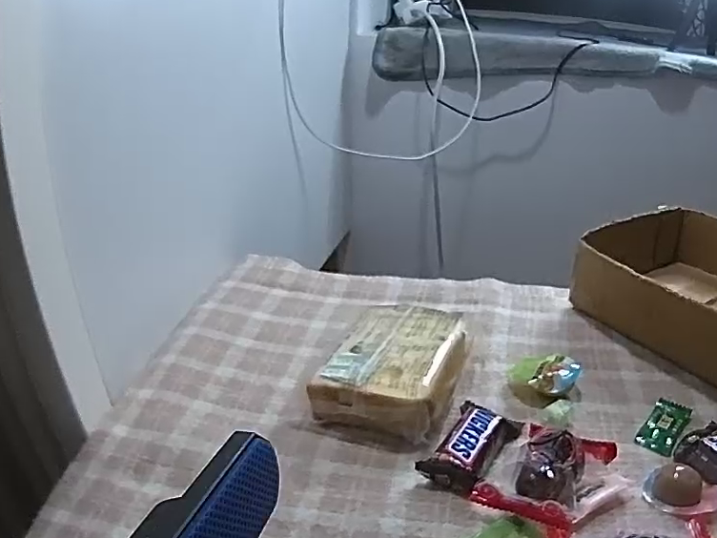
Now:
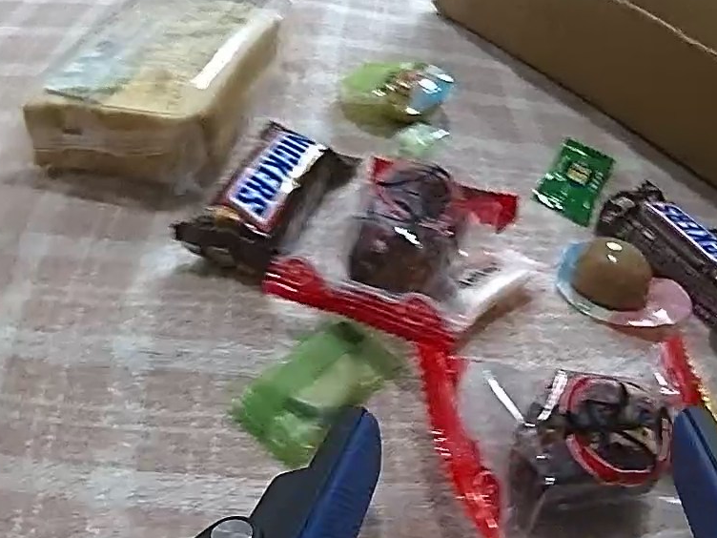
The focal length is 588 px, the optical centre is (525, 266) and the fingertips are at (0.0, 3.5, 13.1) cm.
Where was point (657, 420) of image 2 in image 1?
out of view
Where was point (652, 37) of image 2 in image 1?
[710, 321]
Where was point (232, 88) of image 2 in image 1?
[442, 381]
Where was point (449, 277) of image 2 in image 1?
[572, 492]
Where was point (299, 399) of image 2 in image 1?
out of view
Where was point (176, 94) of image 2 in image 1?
[410, 386]
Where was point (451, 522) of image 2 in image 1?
out of view
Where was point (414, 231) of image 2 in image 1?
[551, 469]
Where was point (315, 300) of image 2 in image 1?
[497, 505]
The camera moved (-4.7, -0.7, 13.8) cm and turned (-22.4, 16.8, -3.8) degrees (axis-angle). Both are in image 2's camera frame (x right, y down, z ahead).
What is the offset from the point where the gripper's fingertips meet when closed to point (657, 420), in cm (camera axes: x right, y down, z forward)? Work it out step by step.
In image 1: out of view, so can't triangulate
Depth ≈ 14.0 cm
Right of the camera ≈ 3.3 cm
Down from the camera ≈ 3.8 cm
Offset = (right, down, depth) - fingertips = (3.3, 3.8, 14.0) - (0.0, 3.5, 13.1) = (3.3, 0.3, 0.9) cm
Between the fingers? maybe
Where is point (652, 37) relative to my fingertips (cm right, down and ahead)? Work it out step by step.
In image 1: (710, 321)
Lens distortion: noticeable, but triangulation still works here
Corrected for the turn = (710, 321) rotated by (22.4, -16.8, 3.8) degrees = (537, 94)
Shift in x = 537 - 652 = -115 px
Pixels from centre = 537 - 525 = 12 px
Depth = (focal length * move right - pixels from centre * move ahead) / shift = (588 * (-4.7) - 12 * 13.8) / (-115) = (-2763.6 - 165.6) / (-115) = -2929.2 / (-115) = 25.5 cm
Right of the camera ≈ 5.9 cm
Down from the camera ≈ -10.7 cm
Offset = (right, down, depth) - fingertips = (5.9, -10.7, 25.5) - (0.0, 3.5, 13.1) = (5.9, -14.2, 12.4) cm
Between the fingers? no
